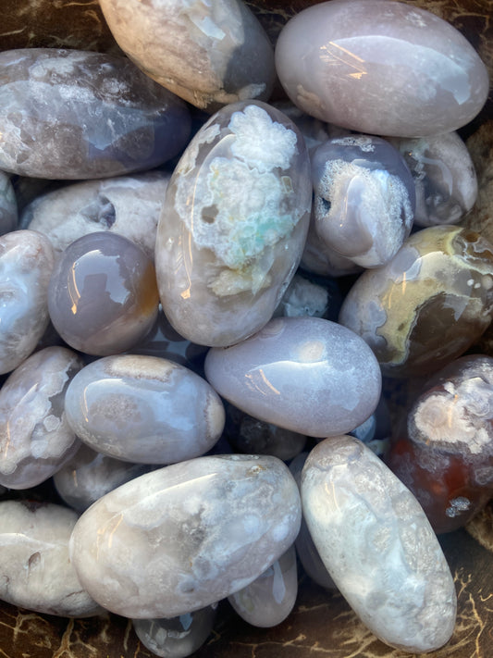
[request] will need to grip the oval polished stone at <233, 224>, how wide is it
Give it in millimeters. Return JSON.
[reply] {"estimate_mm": 26}
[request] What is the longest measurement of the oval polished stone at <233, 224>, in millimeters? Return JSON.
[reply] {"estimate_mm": 45}
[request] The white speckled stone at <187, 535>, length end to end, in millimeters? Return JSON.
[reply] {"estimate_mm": 42}
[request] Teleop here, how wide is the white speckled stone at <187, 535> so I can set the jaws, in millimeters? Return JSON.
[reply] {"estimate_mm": 26}
